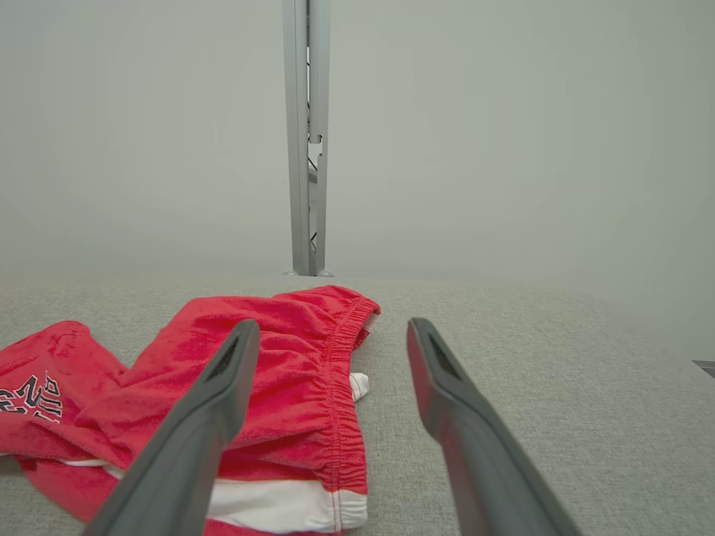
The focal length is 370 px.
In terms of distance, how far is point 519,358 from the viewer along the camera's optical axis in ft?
1.057

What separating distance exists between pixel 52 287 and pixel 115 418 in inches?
12.31

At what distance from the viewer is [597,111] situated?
0.618 m

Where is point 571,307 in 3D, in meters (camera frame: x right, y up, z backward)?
(0.233, -0.044, -0.423)

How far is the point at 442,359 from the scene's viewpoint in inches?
3.53

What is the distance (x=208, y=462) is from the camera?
7.0 cm

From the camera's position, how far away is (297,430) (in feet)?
0.555

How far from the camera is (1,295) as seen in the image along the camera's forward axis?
1.202 ft

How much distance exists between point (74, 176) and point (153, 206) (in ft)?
0.493

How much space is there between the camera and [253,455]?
0.176 m

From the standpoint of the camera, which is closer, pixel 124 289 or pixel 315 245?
pixel 124 289

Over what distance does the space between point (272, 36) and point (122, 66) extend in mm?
251

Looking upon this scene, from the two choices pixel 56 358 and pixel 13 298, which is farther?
pixel 13 298

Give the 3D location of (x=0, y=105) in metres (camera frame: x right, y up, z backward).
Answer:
(-0.620, 0.284, -0.568)

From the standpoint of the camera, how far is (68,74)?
0.556m

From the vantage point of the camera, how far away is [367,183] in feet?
2.183

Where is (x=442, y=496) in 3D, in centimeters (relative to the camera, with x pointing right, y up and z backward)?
(4.5, -12.4, -20.3)

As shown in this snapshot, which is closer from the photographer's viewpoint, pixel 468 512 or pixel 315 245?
pixel 468 512

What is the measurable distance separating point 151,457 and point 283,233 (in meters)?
0.650

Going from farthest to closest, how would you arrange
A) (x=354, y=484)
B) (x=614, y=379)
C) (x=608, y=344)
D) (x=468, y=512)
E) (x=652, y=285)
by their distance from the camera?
(x=652, y=285)
(x=608, y=344)
(x=614, y=379)
(x=354, y=484)
(x=468, y=512)

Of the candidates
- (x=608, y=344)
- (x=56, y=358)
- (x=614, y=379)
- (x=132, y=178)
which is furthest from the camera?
(x=132, y=178)

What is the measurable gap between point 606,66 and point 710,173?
281mm

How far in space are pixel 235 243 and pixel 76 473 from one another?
0.555m
